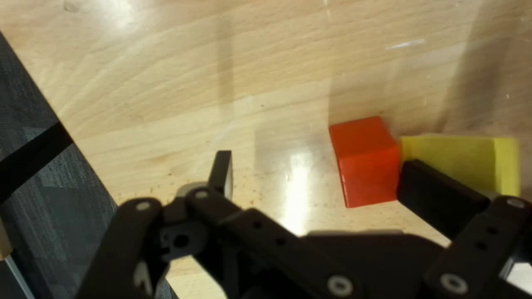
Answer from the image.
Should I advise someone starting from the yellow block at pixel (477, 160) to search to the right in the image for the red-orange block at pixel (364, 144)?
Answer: No.
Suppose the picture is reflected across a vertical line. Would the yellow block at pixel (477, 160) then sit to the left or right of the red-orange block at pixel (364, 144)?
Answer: Left.
